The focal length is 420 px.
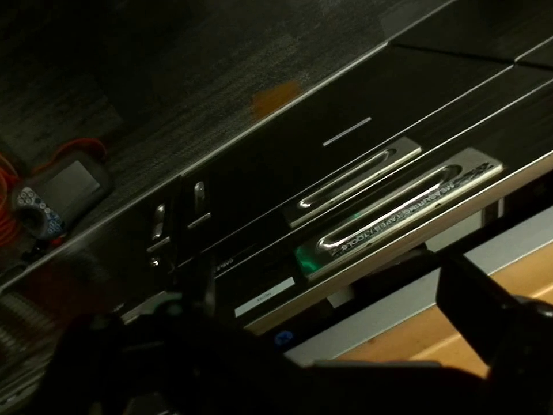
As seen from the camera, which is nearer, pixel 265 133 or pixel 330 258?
pixel 330 258

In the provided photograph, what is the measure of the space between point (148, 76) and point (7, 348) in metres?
0.723

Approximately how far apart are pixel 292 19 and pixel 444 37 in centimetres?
40.7

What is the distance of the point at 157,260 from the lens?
2.326ft

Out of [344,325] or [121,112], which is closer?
[344,325]

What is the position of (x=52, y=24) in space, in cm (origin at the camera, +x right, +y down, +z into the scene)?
(-55.0, -45.0, 100.7)

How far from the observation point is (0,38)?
3.279ft

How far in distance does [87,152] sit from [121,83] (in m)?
0.219

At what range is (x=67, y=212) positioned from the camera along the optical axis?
45.85 inches

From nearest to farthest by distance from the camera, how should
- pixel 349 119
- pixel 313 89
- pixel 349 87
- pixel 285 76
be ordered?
pixel 349 119
pixel 349 87
pixel 313 89
pixel 285 76

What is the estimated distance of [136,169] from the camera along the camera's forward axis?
121.0 cm

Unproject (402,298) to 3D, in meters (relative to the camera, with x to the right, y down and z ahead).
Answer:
(0.113, 0.082, 0.391)

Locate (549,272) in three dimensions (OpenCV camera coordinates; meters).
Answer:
(0.210, 0.051, 0.342)

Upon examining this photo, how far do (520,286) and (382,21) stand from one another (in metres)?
0.987

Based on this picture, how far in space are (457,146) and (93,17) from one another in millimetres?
926

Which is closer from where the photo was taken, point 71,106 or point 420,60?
point 420,60

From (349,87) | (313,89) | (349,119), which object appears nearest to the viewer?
(349,119)

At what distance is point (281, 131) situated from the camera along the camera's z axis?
929 mm

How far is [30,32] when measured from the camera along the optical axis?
100.6 cm

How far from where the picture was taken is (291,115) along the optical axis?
0.980 metres

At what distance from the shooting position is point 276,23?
3.628ft

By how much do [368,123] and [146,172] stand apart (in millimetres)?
733

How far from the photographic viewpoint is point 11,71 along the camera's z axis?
103.5 centimetres
